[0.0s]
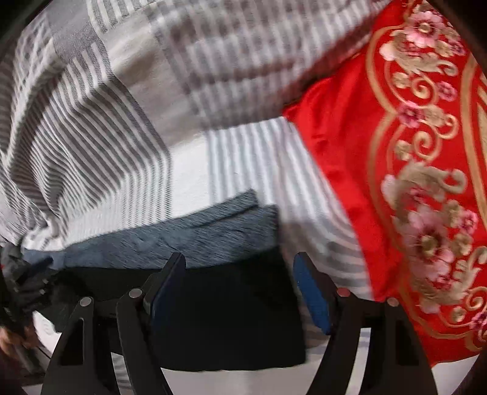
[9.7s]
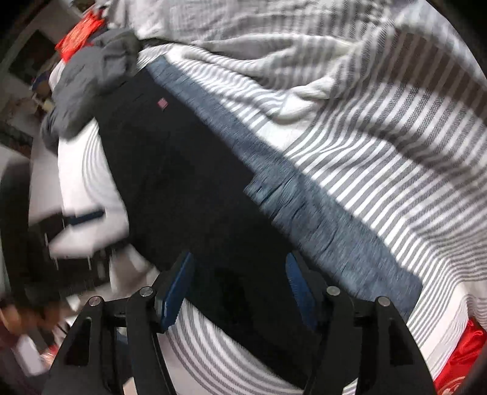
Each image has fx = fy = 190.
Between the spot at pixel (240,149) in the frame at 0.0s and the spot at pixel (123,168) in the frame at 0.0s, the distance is 15.1 cm.
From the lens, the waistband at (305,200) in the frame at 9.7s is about 19.8 cm away.
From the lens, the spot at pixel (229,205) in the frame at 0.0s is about 17.8 cm away.
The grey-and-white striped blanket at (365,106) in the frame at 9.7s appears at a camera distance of 15.3 cm.
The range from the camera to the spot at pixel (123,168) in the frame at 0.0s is 20.5 cm.
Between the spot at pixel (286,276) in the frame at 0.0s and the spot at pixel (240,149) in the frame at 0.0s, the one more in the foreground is the spot at pixel (286,276) in the frame at 0.0s.
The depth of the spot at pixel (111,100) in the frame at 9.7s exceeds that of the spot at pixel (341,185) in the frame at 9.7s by 7.8 cm.
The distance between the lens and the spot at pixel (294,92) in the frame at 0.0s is 16.0 cm.
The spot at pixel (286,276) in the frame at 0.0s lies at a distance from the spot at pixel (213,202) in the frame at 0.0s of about 10.1 cm.
